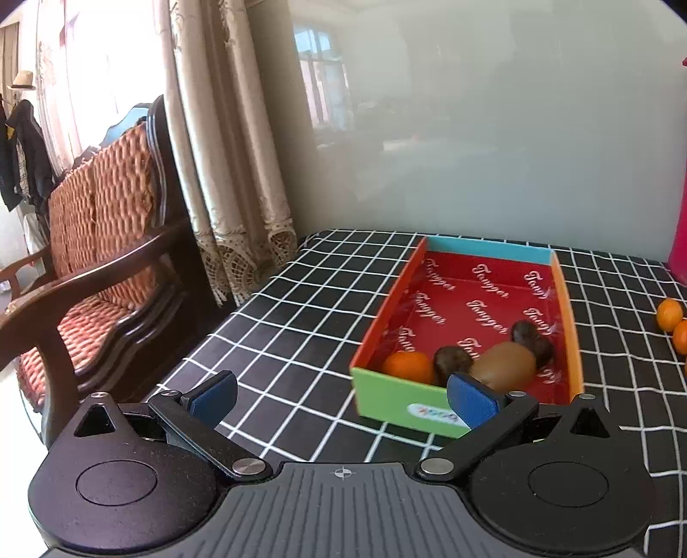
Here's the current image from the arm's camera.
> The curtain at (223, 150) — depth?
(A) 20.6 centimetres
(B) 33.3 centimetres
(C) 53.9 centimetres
(C)
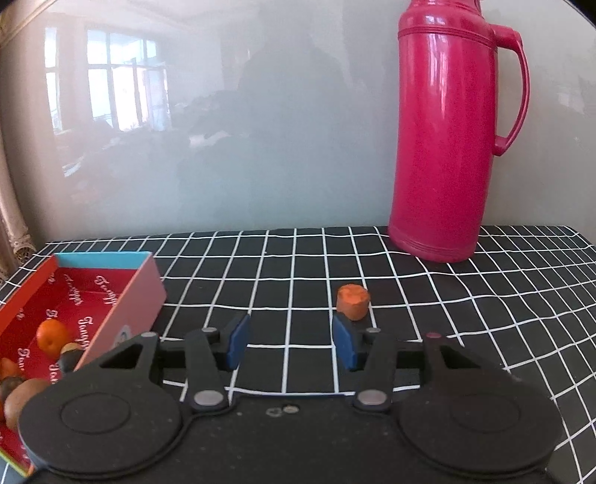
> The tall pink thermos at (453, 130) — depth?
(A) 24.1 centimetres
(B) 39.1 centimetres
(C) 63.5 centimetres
(A)
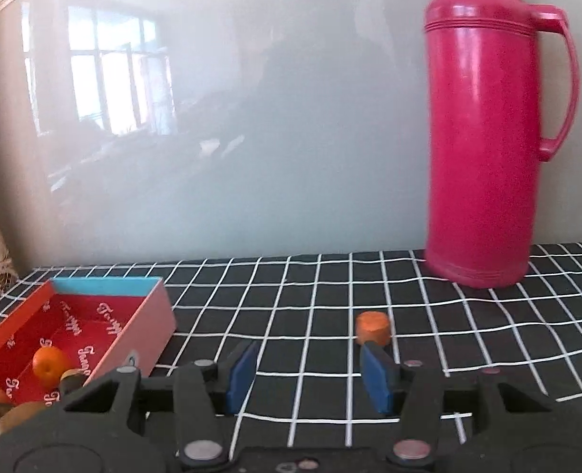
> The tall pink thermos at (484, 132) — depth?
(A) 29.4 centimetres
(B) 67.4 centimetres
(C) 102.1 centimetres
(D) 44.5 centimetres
(A)
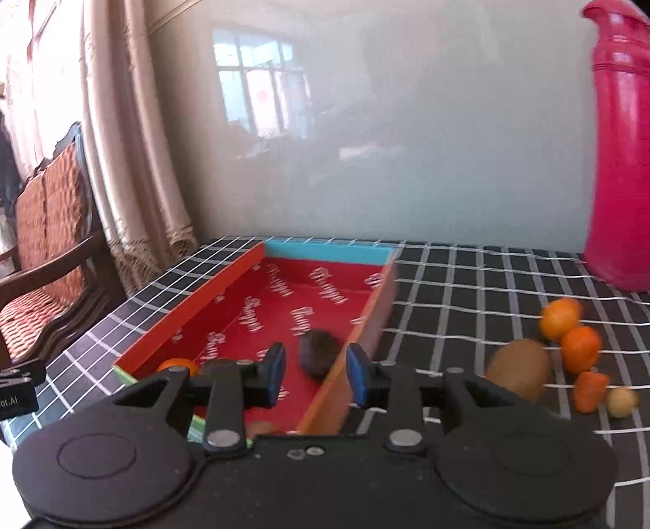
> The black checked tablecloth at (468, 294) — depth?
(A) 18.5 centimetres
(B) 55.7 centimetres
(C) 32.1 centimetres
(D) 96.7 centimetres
(C)
